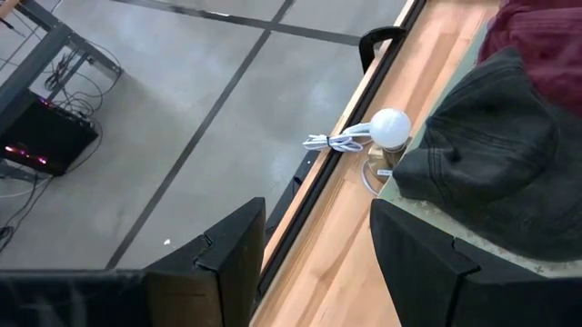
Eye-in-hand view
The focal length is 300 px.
- Would the hat get closer to the centre if the camera's view shifted right?
A. no
B. yes
- B
- Pushing it toward the image centre, which direction does the hat go: right or left?
A. right
B. left
- B
